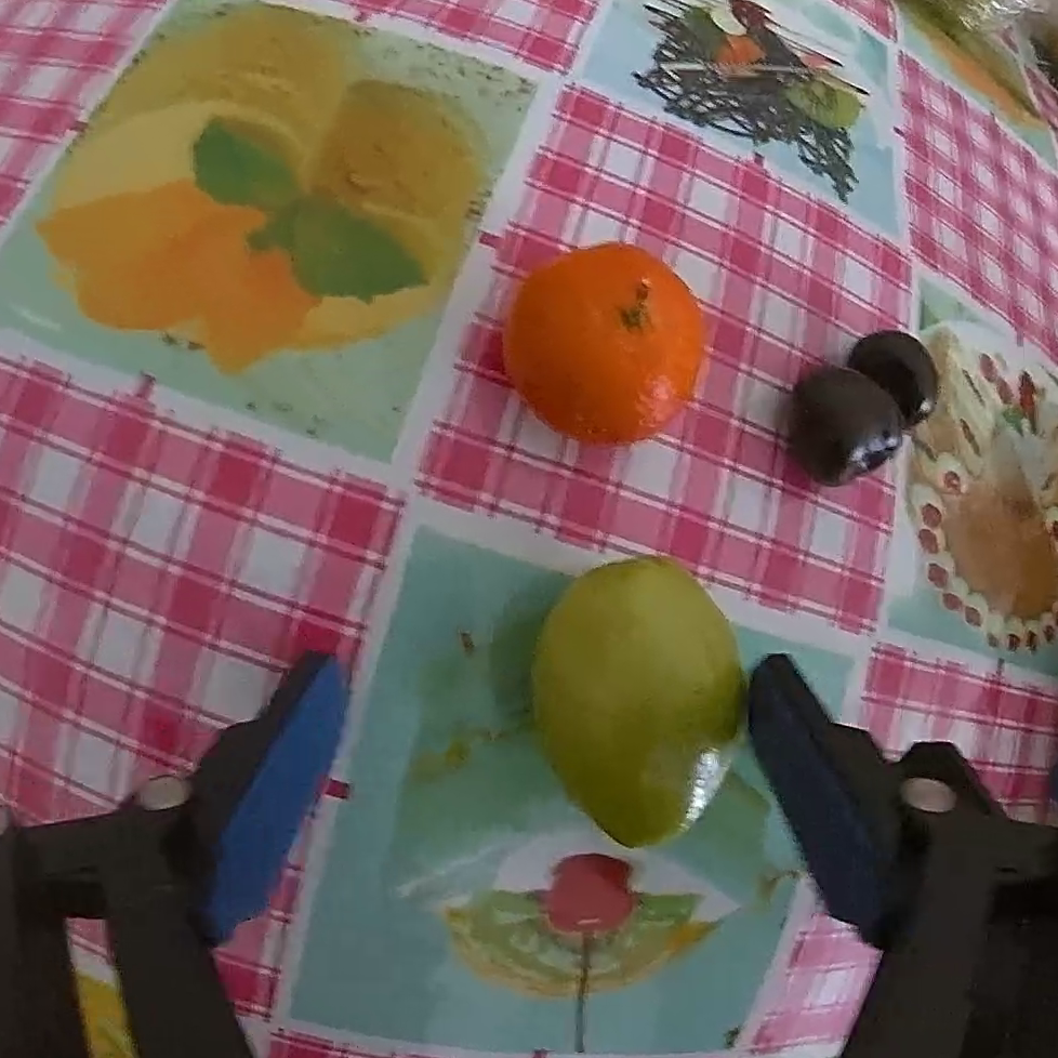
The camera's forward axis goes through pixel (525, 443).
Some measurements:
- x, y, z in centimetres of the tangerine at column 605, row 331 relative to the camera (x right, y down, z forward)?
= (1.1, -2.6, 11.3)
